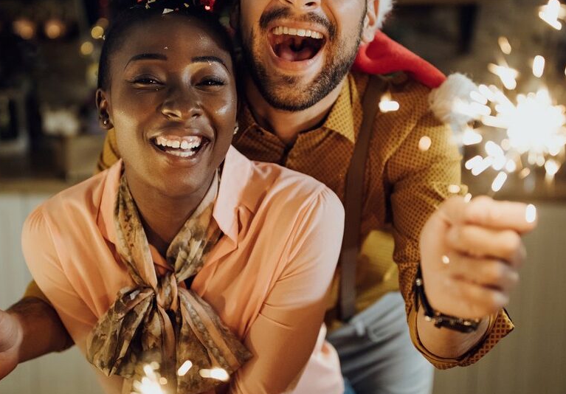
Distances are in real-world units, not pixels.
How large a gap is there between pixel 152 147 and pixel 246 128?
11.8 inches

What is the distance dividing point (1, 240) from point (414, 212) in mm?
1715

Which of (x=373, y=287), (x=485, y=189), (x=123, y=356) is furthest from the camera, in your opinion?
(x=485, y=189)

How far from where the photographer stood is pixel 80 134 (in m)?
2.39

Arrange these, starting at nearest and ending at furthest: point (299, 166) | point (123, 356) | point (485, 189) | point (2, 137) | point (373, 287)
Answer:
point (123, 356), point (299, 166), point (373, 287), point (485, 189), point (2, 137)

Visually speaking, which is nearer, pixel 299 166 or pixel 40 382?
pixel 299 166

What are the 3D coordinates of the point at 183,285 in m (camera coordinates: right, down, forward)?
(-0.15, 0.13, 0.98)

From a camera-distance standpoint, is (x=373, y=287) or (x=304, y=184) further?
(x=373, y=287)

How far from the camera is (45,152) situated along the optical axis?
278 cm

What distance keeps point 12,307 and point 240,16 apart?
593 millimetres

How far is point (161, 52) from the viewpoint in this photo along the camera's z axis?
0.91 meters

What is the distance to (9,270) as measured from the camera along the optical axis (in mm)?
2375

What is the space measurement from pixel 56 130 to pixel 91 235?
5.79 feet

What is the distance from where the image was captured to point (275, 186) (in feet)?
3.34

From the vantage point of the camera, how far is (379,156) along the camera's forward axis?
4.03ft

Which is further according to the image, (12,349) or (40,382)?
(40,382)

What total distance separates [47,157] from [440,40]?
1720 millimetres

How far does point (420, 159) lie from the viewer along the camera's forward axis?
120 centimetres

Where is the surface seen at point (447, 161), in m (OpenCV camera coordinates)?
(0.30, -0.07, 1.21)

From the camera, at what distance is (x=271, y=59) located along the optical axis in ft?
3.47

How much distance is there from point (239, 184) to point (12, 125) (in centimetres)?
202

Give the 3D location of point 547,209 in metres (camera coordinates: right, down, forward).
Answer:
(0.90, 0.04, 2.25)

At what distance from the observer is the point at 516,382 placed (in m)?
2.41
